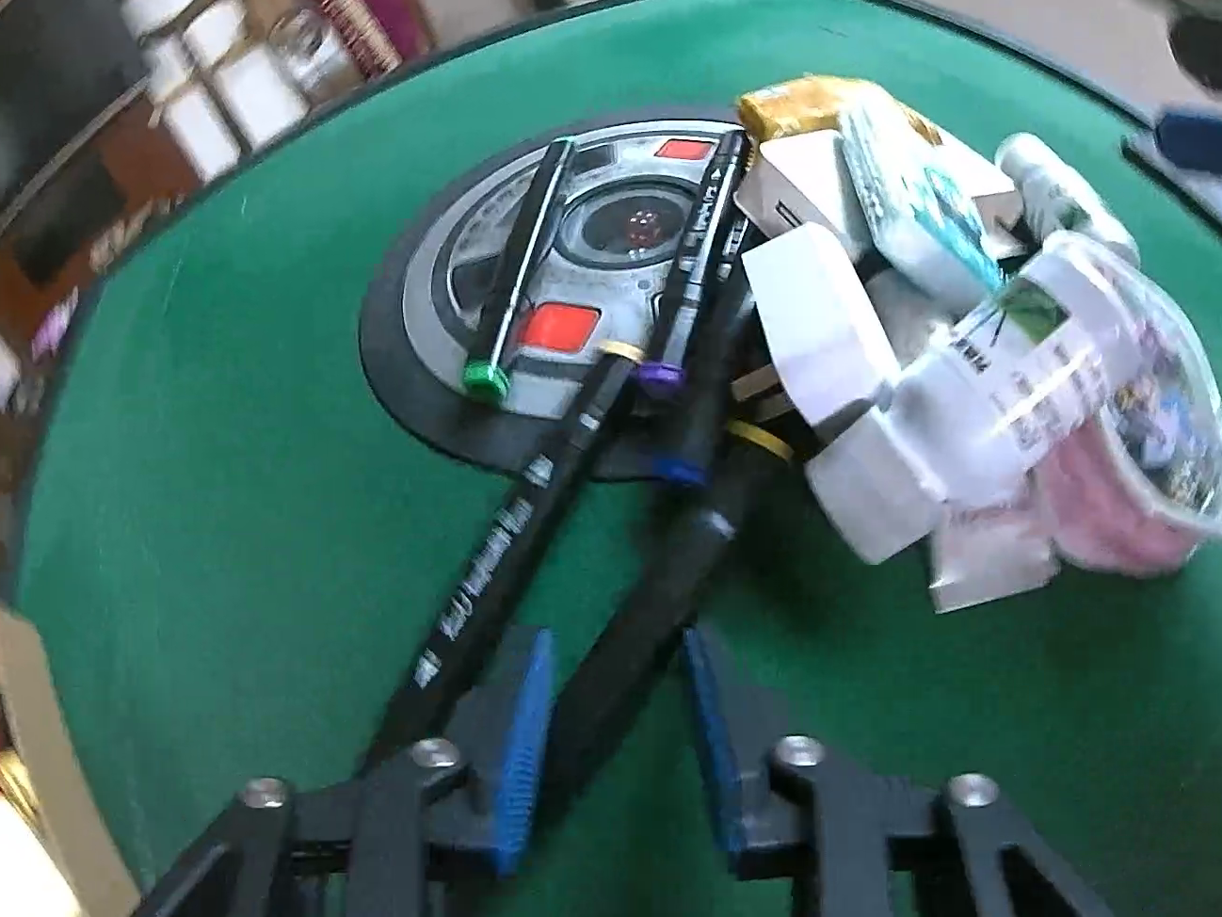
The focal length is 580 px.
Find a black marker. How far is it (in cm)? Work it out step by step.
Location: (505, 560)
Edges: (475, 546), (531, 576)
Size in pixels = √((531 - 475)² + (576 - 546)²) = 64 px
Actual size ≈ 1.5 cm
Depth = focal length · actual size / size in pixels = 580 · 1.5 / 64 = 13.6 cm
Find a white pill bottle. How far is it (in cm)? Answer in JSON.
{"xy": [1033, 360], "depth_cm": 8.8}
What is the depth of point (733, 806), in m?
0.069
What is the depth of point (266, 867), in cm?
4.9
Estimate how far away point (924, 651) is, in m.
0.115
